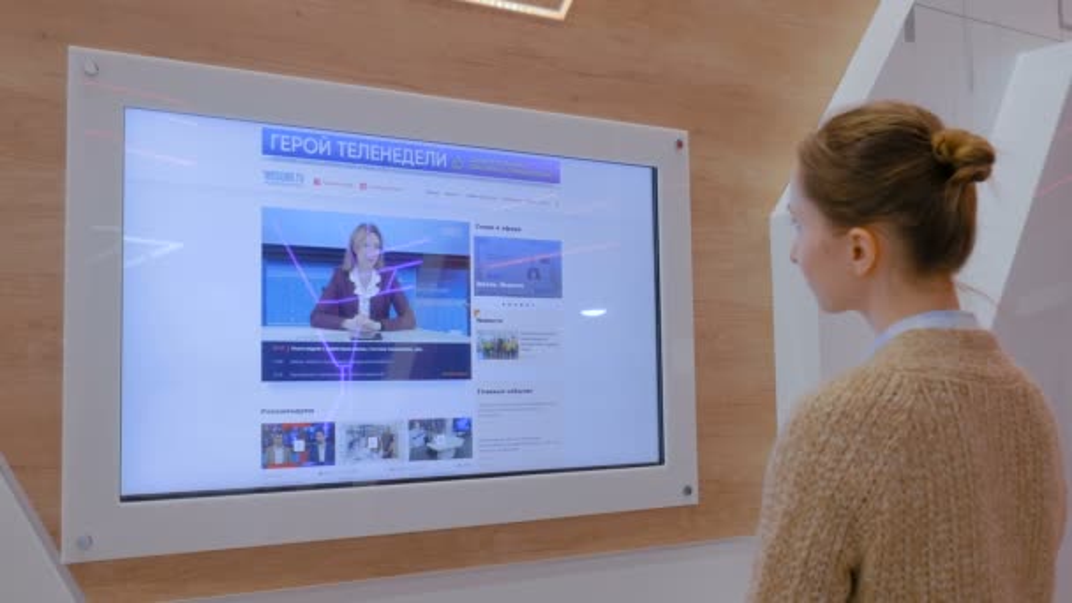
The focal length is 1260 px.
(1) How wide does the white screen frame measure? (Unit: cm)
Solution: 124
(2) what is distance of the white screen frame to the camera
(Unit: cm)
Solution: 255
